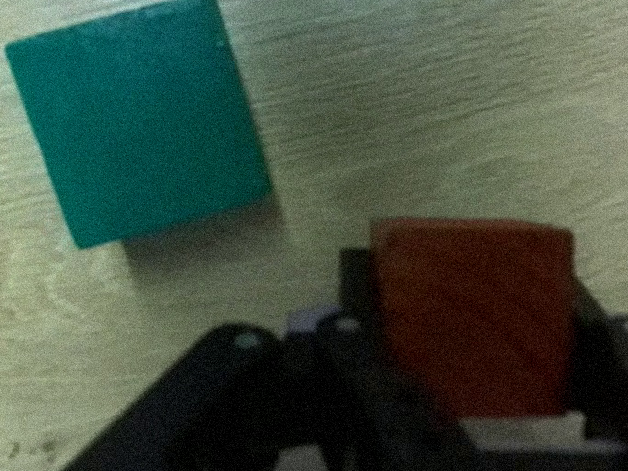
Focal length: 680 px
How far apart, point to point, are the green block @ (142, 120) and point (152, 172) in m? 0.012
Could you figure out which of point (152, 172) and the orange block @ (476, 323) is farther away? point (152, 172)
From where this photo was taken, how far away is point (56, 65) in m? 0.153
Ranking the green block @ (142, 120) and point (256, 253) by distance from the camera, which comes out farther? point (256, 253)
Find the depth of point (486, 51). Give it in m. 0.217
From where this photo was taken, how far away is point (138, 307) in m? 0.215
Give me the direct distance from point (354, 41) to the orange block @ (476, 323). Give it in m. 0.109
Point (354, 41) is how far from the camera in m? 0.211
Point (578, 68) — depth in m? 0.223
